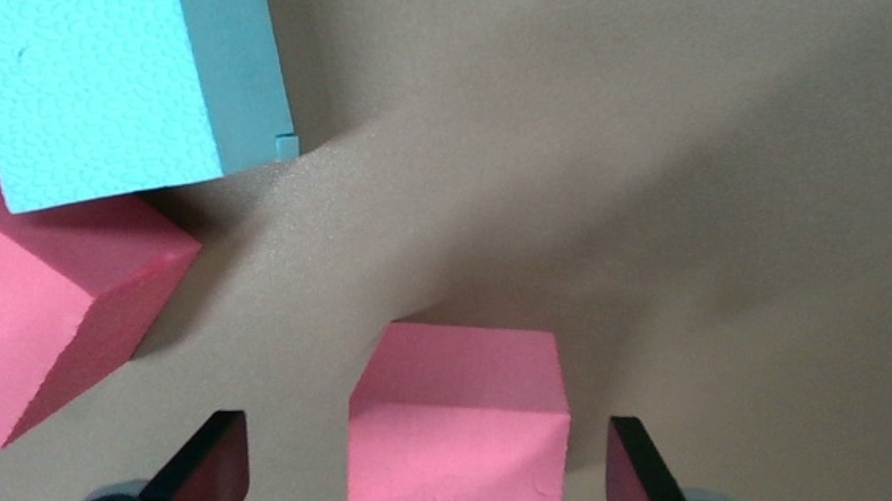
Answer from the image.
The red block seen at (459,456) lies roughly 9 millimetres from the fingertips.
